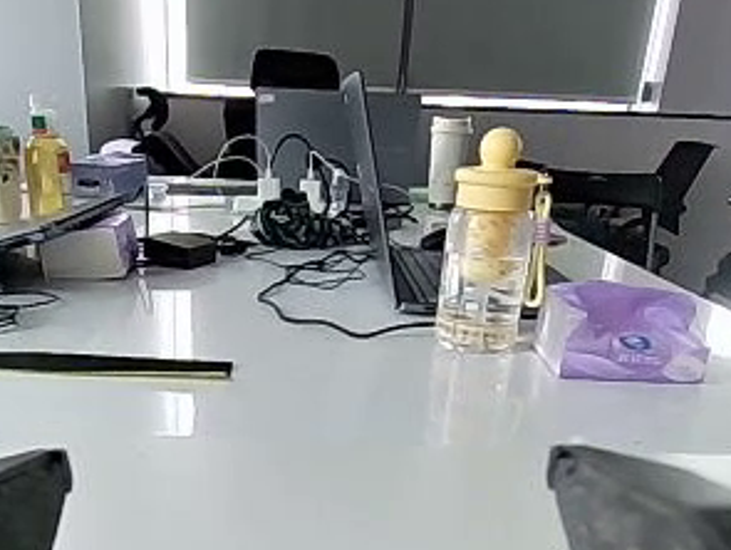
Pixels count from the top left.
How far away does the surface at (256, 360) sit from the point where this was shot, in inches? From the lens, the surface at (256, 360) is about 24.7 in away.
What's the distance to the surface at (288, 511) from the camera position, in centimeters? From the lens, the surface at (288, 511) is about 38.1 cm away.
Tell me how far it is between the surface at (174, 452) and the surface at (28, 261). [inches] The surface at (174, 452) and the surface at (28, 261) are 19.6 in apart.
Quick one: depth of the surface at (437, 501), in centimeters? The z-distance from the camera to the surface at (437, 501) is 40.2 cm.
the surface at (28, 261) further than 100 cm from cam No.
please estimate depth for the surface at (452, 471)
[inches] Looking through the camera, the surface at (452, 471) is about 17.4 in away.
